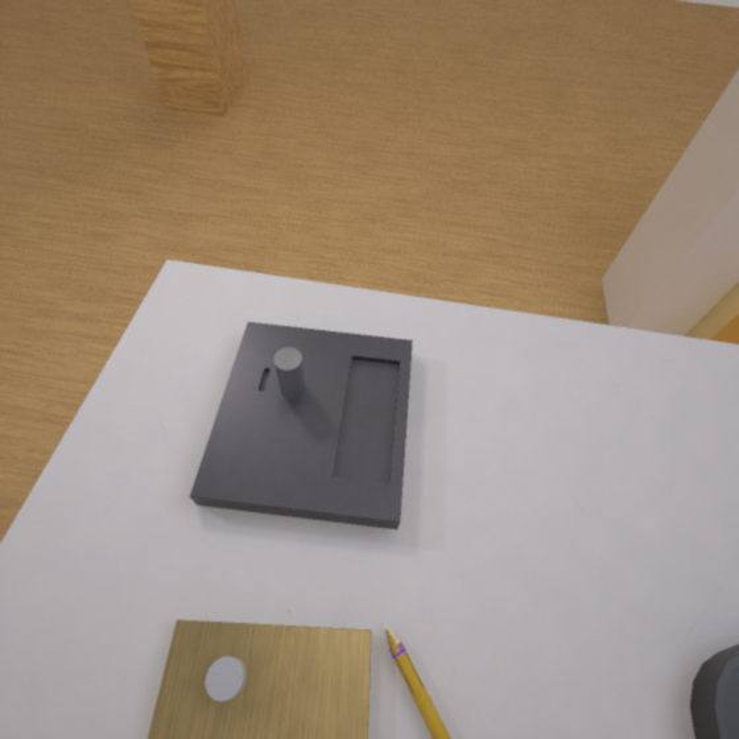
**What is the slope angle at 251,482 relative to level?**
0 deg

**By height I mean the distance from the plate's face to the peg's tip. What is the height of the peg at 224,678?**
1.2cm

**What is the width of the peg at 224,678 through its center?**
2.3cm

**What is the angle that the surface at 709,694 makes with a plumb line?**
1 deg

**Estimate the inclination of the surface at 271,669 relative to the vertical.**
90 deg

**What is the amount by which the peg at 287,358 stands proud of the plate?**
4.7cm

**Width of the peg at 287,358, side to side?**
2.2cm

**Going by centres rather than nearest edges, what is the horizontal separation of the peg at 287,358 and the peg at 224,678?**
21.1cm

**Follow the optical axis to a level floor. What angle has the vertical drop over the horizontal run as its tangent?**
56 deg

